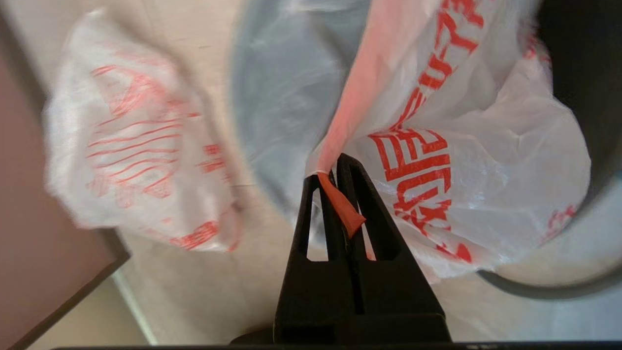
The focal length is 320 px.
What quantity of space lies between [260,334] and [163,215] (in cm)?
44.1

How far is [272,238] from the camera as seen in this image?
62.4 centimetres

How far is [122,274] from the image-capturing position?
0.806 metres

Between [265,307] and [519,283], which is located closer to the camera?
[519,283]

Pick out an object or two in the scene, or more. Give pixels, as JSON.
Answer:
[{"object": "bin", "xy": [580, 55]}, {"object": "full trash bag", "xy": [467, 159]}]

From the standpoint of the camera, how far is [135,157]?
0.441 m

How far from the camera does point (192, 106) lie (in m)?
0.499

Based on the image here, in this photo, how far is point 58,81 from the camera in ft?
1.472

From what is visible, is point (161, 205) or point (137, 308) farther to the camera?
point (137, 308)

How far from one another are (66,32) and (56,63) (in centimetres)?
7.2

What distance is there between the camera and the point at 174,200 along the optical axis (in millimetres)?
463

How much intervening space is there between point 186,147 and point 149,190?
8.4 cm

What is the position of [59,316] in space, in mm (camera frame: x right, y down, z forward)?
(-509, 287, 623)

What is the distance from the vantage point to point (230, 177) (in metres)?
0.573

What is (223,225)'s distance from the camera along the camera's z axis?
0.537 meters

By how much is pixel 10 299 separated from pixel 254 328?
1.561 ft

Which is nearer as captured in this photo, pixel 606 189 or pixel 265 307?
pixel 606 189

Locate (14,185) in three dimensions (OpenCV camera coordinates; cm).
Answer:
(-53.3, 2.0, 55.4)
